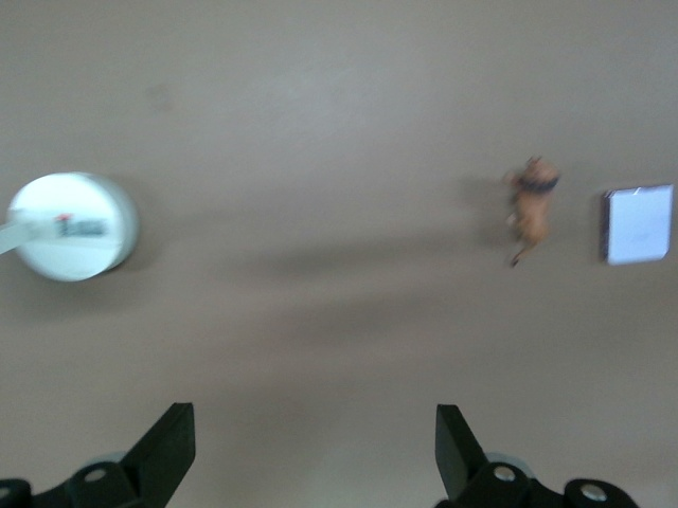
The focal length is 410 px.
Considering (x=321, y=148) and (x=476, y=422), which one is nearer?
(x=321, y=148)

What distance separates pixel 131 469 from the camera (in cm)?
11.3

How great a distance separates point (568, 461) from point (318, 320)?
407mm

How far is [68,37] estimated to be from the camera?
1.433 feet

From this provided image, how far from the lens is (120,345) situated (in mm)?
515

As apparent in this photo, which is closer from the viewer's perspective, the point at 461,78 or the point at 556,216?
the point at 461,78

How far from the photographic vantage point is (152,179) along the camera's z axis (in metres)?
0.47

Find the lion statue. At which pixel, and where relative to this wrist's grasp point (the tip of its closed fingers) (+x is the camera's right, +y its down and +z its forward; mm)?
(533,206), offset (221, -119, 287)

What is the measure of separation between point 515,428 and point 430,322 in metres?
0.20

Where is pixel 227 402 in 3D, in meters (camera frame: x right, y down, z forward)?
(-0.151, 0.189, 0.536)

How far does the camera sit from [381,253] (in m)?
0.50

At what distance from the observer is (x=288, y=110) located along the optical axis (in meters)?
0.46

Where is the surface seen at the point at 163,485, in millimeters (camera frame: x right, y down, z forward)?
(-55, 70, 126)

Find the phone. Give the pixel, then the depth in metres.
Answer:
(638, 223), 0.491 metres

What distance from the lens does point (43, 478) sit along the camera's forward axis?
0.55 metres

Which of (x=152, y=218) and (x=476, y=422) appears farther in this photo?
(x=476, y=422)

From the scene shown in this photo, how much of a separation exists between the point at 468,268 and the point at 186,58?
402 millimetres

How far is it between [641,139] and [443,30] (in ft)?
0.87

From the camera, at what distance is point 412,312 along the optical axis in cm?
51.5
